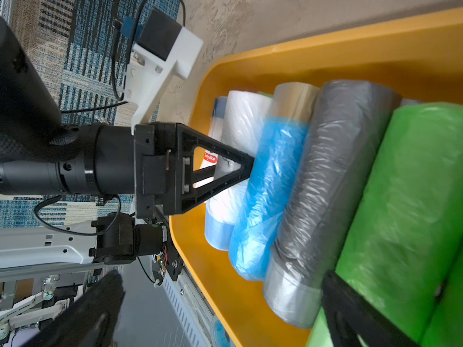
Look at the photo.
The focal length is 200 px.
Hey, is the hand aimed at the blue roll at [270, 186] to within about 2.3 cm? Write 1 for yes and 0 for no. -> 0
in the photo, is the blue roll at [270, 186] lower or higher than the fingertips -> In the photo, the blue roll at [270, 186] appears higher than the fingertips.
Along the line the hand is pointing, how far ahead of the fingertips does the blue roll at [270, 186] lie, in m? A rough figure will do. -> Projected onto the approach axis, the distance from the fingertips to the blue roll at [270, 186] comes to 0.08 m.
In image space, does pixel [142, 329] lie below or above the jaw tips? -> In the picture, pixel [142, 329] is below the jaw tips.
